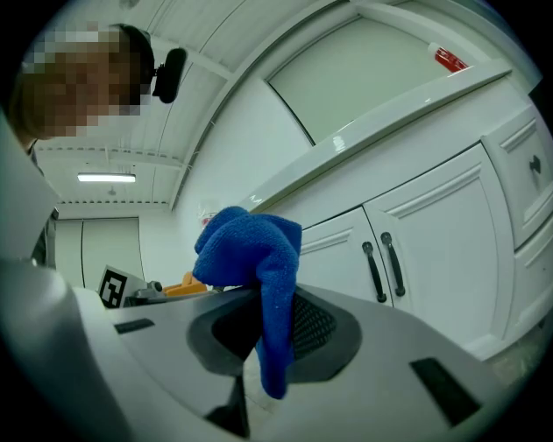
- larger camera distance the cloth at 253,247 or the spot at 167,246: spot at 167,246
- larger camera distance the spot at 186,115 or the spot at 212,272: spot at 186,115
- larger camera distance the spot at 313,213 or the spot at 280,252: spot at 313,213
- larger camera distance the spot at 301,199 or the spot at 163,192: spot at 163,192
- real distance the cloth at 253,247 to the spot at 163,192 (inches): 168
